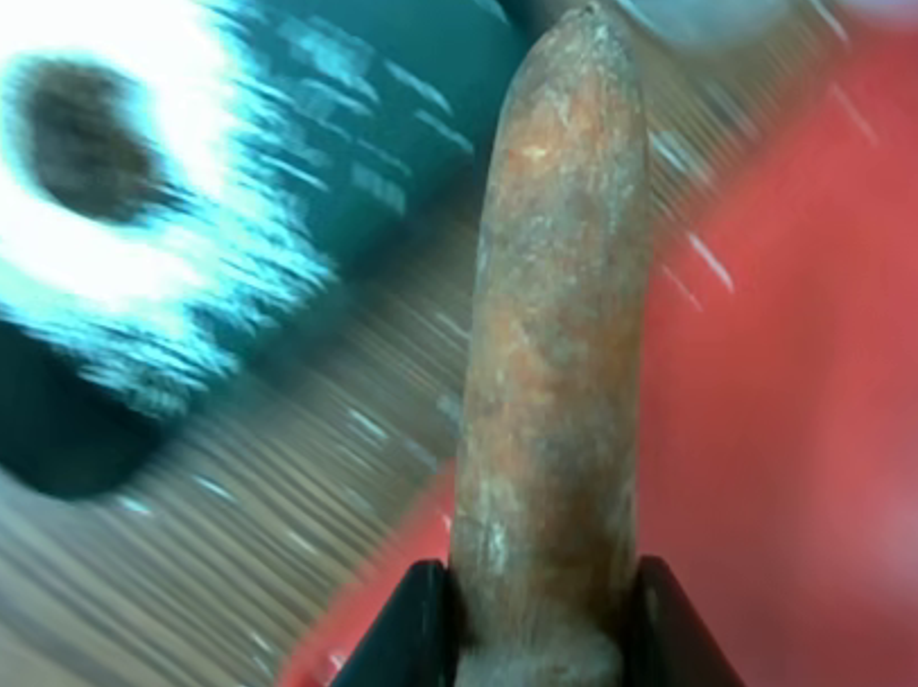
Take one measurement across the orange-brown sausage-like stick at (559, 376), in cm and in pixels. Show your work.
Real size ~ 2.1 cm
Edge pixels: (468, 372), (639, 381)
Size in pixels = sqrt((639 - 468)**2 + (381 - 372)**2) = 171 px
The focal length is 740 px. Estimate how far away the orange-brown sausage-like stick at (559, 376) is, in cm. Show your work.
Distance from the camera = focal length * real size / size in pixels = 740 * 2.1 / 171 = 9.1 cm
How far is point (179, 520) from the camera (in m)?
0.247
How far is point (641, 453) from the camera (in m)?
0.245
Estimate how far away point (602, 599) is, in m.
0.083
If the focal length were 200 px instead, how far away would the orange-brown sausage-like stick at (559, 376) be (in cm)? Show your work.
Distance from the camera = focal length * real size / size in pixels = 200 * 2.1 / 171 = 2.5 cm
